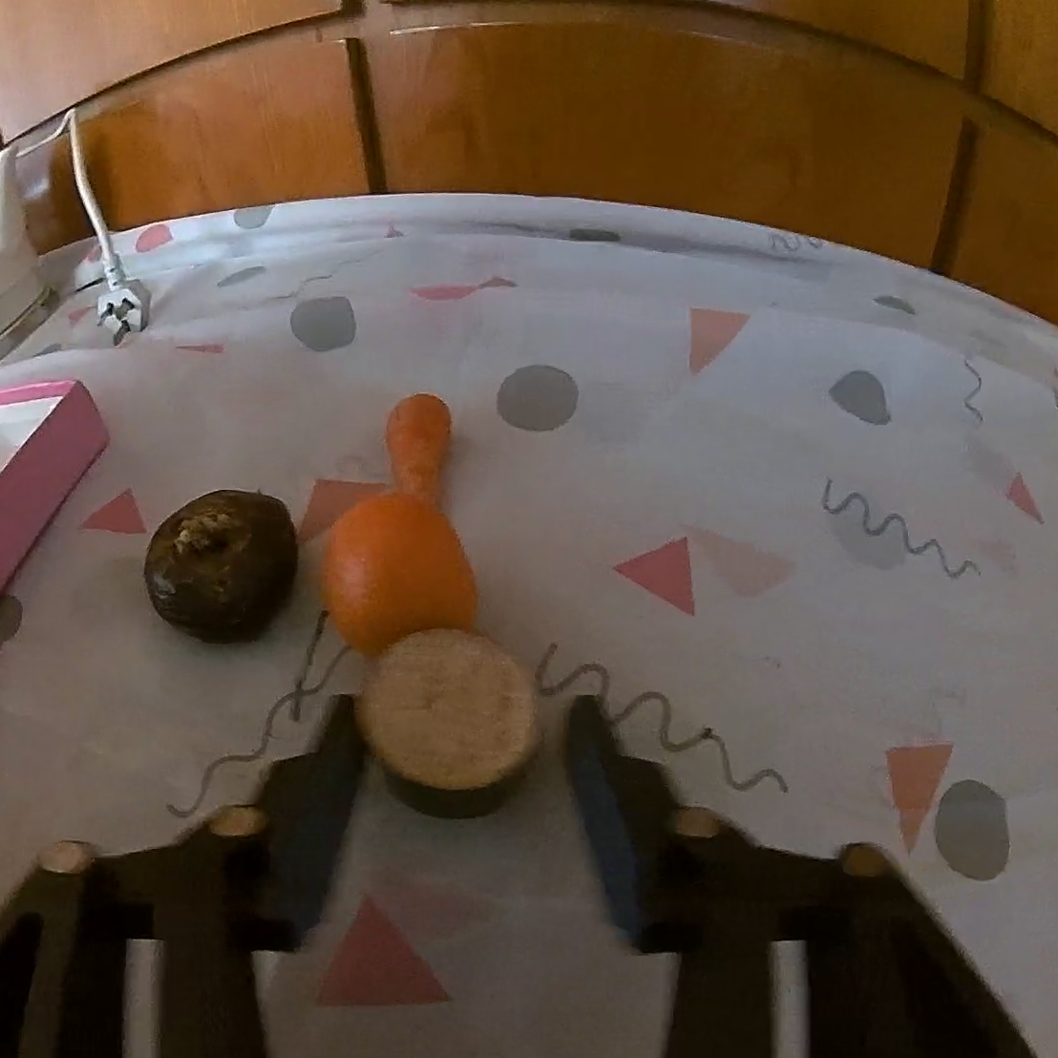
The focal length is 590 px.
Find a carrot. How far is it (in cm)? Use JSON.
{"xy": [421, 418], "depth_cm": 18.7}
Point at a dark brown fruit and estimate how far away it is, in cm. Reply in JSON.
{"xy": [220, 564], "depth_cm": 14.2}
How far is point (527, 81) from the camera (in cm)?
26.6
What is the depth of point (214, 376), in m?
0.23
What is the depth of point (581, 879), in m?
0.11
